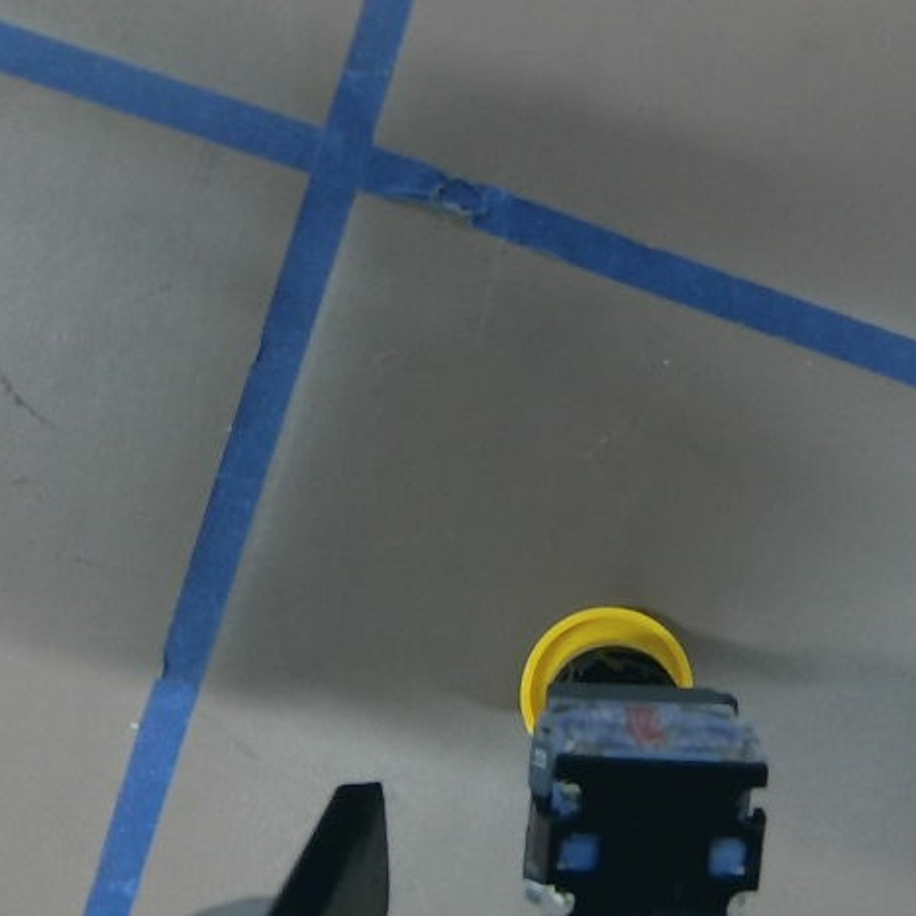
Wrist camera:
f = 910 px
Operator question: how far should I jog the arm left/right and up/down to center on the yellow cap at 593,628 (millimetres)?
left: 9 mm / up: 19 mm

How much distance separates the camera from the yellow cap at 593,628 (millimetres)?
roughly 201 mm

